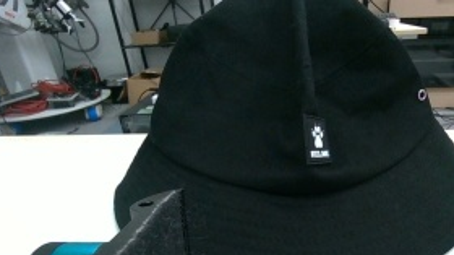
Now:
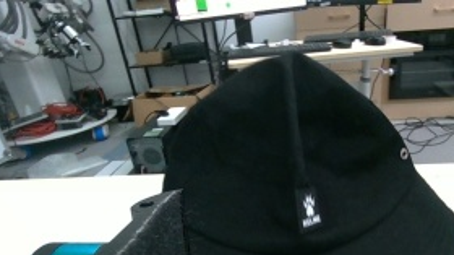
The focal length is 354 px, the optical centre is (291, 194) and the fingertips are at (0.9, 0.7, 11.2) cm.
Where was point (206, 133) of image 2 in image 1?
[202, 61]
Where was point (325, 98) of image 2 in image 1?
[338, 21]
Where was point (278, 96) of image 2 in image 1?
[285, 13]
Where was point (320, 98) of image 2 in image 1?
[332, 21]
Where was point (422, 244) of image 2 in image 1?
[440, 191]
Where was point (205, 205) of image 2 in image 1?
[198, 140]
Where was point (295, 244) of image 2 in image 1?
[301, 178]
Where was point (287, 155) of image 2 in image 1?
[293, 82]
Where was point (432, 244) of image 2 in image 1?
[450, 193]
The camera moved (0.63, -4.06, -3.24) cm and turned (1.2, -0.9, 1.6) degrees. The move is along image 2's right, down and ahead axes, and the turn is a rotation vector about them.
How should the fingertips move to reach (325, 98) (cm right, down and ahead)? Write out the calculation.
Same point in image 1: (338, 21)
Lens distortion: small
Without the rotation = (338, 21) rotated by (-1.2, 0.9, -1.6) degrees = (338, 28)
Shift in y = 28 - 98 = -70 px
Pixels from centre = 28 - 194 = -166 px
Depth = (focal length * move down - pixels from centre * move ahead) / shift = (354 * (-4.06) - (-166) * (-3.24)) / (-70) = (-1437.24 - 537.84) / (-70) = -1975.08 / (-70) = 28.2 cm
Right of the camera = (x - centre x) * depth / focal length = (325 - 291) * 28.2 / 354 = 2.7 cm
Down from the camera = (y - centre y) * depth / focal length = (98 - 194) * 28.2 / 354 = -7.6 cm
Offset = (right, down, depth) - fingertips = (2.7, -7.6, 28.2) - (0.9, 0.7, 11.2) = (1.8, -8.3, 17.0) cm
Between the fingers? no
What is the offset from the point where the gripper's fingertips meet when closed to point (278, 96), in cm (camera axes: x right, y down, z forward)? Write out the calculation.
Same point in image 1: (285, 13)
Lens distortion: small
Without the rotation = (285, 13) rotated by (-1.2, 0.9, -1.6) degrees = (286, 22)
Shift in y = 22 - 96 = -74 px
Pixels from centre = 22 - 194 = -172 px
Depth = (focal length * move down - pixels from centre * move ahead) / shift = (354 * (-4.06) - (-172) * (-3.24)) / (-74) = (-1437.24 - 557.28) / (-74) = -1994.52 / (-74) = 27.0 cm
Right of the camera = (x - centre x) * depth / focal length = (278 - 291) * 27.0 / 354 = -1.0 cm
Down from the camera = (y - centre y) * depth / focal length = (96 - 194) * 27.0 / 354 = -7.5 cm
Offset = (right, down, depth) - fingertips = (-1.0, -7.5, 27.0) - (0.9, 0.7, 11.2) = (-1.9, -8.2, 15.8) cm
Between the fingers? no
